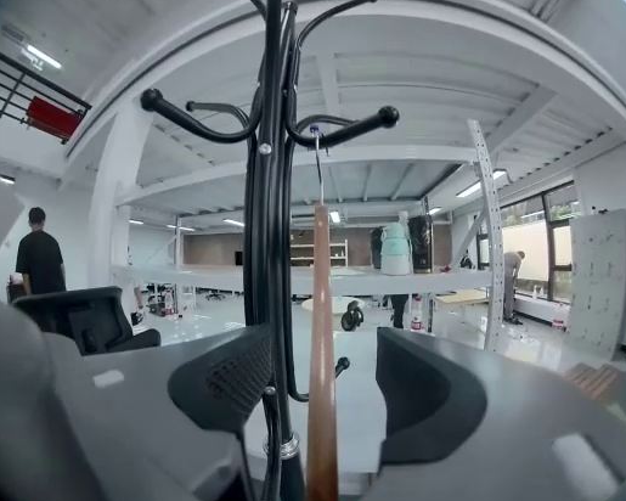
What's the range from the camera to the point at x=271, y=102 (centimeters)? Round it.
That's 16 cm.
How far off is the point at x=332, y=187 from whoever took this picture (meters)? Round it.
I'd say 0.87 m.
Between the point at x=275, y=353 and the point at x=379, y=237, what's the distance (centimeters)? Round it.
Best guess: 69 cm.
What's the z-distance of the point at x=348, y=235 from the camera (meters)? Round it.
About 4.48 m from the camera.
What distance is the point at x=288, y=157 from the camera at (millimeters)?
180 mm or so.
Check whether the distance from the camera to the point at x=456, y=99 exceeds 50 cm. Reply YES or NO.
YES
